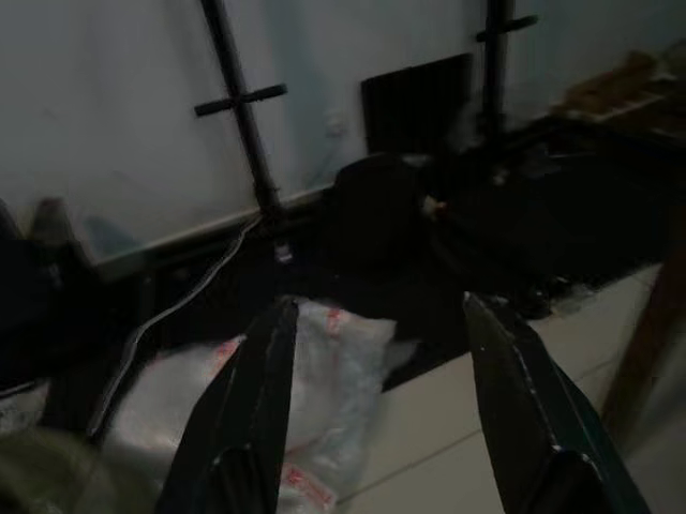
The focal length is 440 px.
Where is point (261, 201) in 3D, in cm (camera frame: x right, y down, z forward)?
(-25.9, -16.6, 131.2)

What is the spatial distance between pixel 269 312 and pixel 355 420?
86.5cm

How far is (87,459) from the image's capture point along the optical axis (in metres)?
0.620

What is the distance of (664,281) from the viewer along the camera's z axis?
1.721 ft

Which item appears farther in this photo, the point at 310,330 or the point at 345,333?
the point at 345,333

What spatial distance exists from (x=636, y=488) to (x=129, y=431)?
0.852 metres

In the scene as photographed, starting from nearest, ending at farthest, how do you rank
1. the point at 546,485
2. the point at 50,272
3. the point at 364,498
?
1. the point at 546,485
2. the point at 364,498
3. the point at 50,272

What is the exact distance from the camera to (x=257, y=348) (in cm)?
8.7

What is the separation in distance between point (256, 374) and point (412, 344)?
1.011 metres

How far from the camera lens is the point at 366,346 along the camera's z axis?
1.039 metres

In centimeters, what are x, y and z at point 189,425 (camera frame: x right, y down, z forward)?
(-2.7, 2.9, 7.5)

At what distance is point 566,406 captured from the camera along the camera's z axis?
72 mm

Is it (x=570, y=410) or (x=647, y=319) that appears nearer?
(x=570, y=410)

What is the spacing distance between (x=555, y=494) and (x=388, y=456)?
900 millimetres

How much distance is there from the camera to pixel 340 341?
3.289 feet

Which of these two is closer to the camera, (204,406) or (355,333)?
(204,406)

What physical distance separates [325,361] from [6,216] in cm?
80.1

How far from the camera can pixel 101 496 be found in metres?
0.570

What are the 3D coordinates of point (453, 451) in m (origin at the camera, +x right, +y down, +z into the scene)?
(0.216, 0.393, 0.876)

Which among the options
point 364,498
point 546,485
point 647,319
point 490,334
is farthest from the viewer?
point 364,498

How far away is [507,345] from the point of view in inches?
3.39

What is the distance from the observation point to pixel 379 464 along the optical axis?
877 mm

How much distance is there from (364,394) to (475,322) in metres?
0.882
